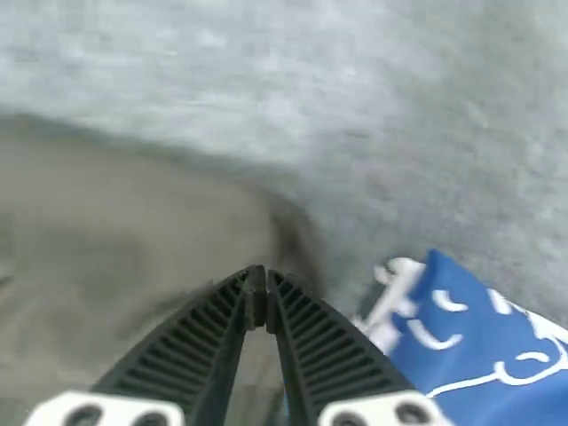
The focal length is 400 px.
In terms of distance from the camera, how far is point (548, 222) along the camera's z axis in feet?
0.58

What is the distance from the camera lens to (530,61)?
0.16 m

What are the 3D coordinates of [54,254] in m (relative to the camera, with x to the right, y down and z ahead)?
(-0.085, 0.015, 0.143)

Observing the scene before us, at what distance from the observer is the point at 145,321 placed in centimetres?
15.2

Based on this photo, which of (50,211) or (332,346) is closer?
(332,346)

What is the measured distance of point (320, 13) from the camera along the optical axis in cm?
14.8

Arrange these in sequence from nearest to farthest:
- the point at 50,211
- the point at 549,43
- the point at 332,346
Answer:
1. the point at 332,346
2. the point at 50,211
3. the point at 549,43

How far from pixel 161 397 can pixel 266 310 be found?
0.161 ft

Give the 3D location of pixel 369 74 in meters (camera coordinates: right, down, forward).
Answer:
(0.030, -0.053, 0.154)

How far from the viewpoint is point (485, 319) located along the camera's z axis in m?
0.14

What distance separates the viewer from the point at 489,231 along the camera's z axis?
0.570ft

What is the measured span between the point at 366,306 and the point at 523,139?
9.5 cm

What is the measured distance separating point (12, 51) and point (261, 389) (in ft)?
0.51

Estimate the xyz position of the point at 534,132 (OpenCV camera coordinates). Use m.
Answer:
(0.101, -0.034, 0.168)

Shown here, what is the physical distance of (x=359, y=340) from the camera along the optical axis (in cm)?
9.7

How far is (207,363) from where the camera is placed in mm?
89

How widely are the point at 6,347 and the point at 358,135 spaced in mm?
152

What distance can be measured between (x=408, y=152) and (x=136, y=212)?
0.11 metres

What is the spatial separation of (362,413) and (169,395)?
0.122 ft

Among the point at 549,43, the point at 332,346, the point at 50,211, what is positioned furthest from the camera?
the point at 549,43

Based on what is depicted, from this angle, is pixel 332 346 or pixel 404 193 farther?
pixel 404 193

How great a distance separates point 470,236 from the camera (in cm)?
17.3
